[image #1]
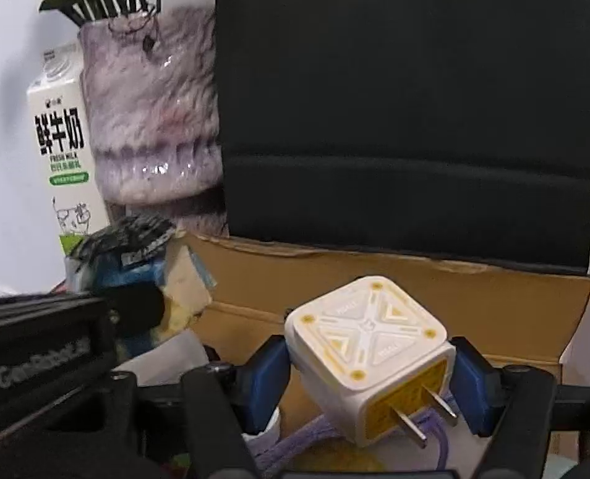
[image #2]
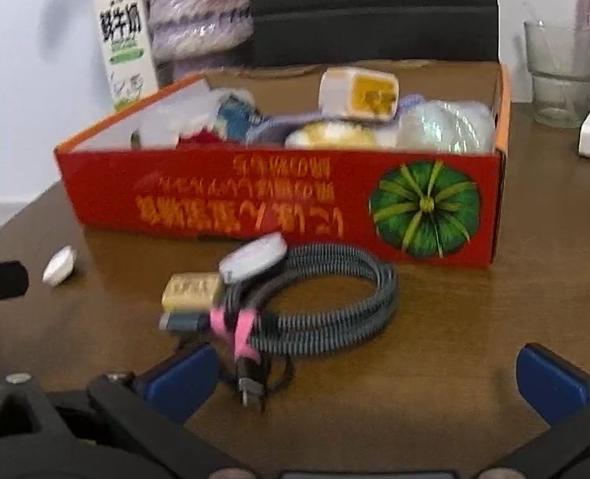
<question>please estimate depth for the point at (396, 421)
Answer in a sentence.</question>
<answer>Along the camera's viewing axis, the point at (396, 421) is 17.0 centimetres out.</answer>
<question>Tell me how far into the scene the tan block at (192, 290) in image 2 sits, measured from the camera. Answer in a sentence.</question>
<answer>The camera sees the tan block at (192, 290) in image 2 at a depth of 24.4 centimetres.</answer>
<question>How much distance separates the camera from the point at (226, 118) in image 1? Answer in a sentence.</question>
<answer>As far as I can tell, the point at (226, 118) in image 1 is 30.9 centimetres from the camera.</answer>
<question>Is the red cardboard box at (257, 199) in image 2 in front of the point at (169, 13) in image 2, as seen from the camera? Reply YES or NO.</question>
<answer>YES.</answer>
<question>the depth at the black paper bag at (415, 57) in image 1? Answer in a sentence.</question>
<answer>The black paper bag at (415, 57) in image 1 is at a depth of 25.3 centimetres.</answer>
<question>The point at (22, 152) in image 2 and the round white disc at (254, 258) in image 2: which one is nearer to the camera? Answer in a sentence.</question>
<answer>Comparing how far the point at (22, 152) in image 2 and the round white disc at (254, 258) in image 2 are from the camera, the nearer is the round white disc at (254, 258) in image 2.</answer>
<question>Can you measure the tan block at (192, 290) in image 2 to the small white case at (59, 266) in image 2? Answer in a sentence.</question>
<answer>The distance of the tan block at (192, 290) in image 2 from the small white case at (59, 266) in image 2 is about 12.3 centimetres.</answer>
